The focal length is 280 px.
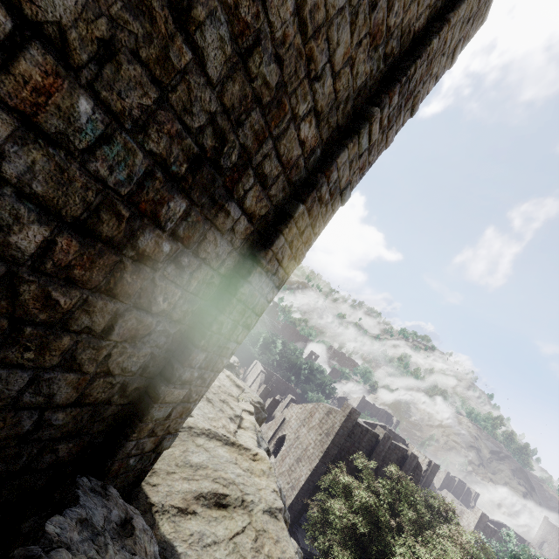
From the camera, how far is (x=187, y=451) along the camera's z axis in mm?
6695

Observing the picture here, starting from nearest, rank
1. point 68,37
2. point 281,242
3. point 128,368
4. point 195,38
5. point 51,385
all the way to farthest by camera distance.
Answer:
point 68,37, point 195,38, point 51,385, point 128,368, point 281,242

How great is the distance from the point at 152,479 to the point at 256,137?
250 inches

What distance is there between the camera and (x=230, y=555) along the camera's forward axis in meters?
4.99

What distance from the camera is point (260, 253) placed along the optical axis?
4688 mm

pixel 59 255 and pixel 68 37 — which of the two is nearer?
pixel 68 37

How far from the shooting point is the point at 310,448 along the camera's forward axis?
29.3 meters

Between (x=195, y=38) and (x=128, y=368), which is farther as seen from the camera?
(x=128, y=368)

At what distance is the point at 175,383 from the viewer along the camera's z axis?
443 centimetres

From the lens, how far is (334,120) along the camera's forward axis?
4.75 meters

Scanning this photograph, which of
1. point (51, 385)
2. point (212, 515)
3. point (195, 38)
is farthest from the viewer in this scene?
point (212, 515)

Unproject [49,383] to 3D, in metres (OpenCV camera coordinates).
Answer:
(-2.49, 1.13, 3.03)

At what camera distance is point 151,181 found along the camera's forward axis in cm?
281

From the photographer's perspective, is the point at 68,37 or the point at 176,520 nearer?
the point at 68,37

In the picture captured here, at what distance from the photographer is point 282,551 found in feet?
18.3

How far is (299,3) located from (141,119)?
7.48 feet

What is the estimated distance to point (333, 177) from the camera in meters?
5.16

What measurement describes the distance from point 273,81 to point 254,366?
55.5m

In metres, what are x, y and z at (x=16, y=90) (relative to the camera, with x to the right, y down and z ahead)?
(-1.71, -1.23, 1.81)

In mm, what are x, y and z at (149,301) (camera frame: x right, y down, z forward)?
(-1654, 284, 3564)

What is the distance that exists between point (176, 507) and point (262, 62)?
283 inches

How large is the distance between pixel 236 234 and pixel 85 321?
2.21 meters

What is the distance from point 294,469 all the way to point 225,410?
24.2m
